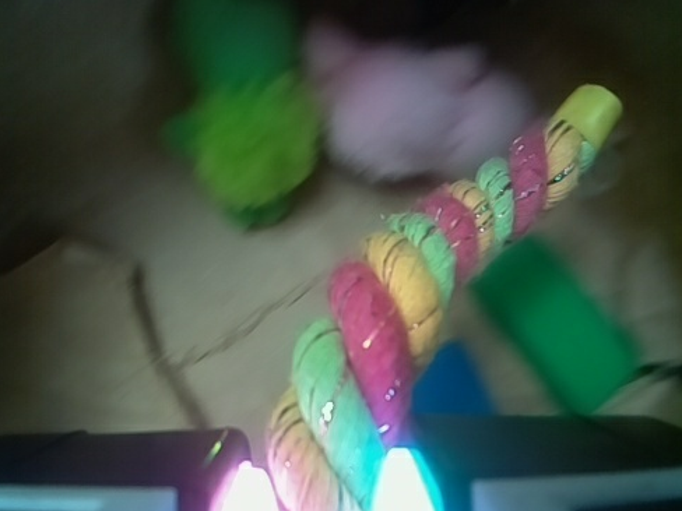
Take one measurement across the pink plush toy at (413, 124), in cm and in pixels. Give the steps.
Actual span ≈ 3.8 cm
Opposite edges: (406, 177), (425, 49)
Span in pixels = √((425 - 406)² + (177 - 49)²) = 129 px
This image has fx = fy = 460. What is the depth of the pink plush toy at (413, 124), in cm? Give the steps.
Depth = focal length × actual span / span in pixels = 460 × 3.8 / 129 = 13.6 cm
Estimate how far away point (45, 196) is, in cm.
16.4
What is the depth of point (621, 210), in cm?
16.3
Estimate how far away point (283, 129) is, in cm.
13.6
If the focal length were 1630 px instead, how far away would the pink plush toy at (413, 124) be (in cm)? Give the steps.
Depth = focal length × actual span / span in pixels = 1630 × 3.8 / 129 = 48.0 cm
